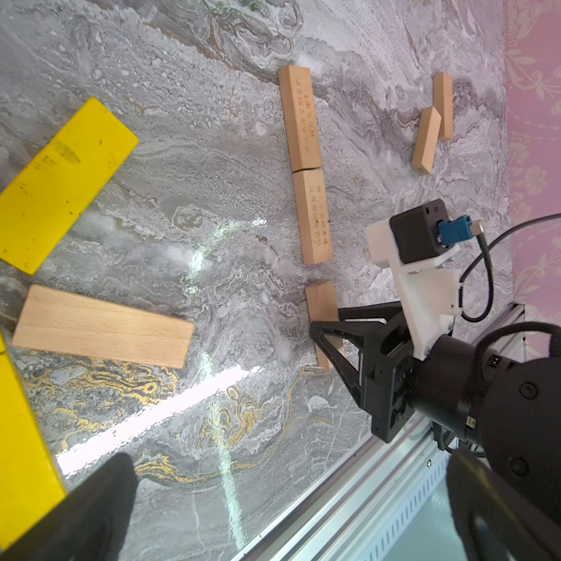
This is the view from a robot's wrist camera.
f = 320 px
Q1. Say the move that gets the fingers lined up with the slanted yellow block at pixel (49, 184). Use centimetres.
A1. 12.1 cm to the left and 5.6 cm up.

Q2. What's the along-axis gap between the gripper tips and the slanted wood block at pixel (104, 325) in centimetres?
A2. Around 8.9 cm to go.

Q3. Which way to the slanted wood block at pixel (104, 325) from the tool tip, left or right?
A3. Should be left.

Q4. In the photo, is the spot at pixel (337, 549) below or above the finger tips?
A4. The spot at pixel (337, 549) appears below the finger tips in the photo.

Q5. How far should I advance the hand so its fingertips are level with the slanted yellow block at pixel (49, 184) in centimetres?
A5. 10.3 cm from the fingertips.

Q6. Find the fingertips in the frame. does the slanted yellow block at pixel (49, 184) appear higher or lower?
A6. The slanted yellow block at pixel (49, 184) is higher in the frame.

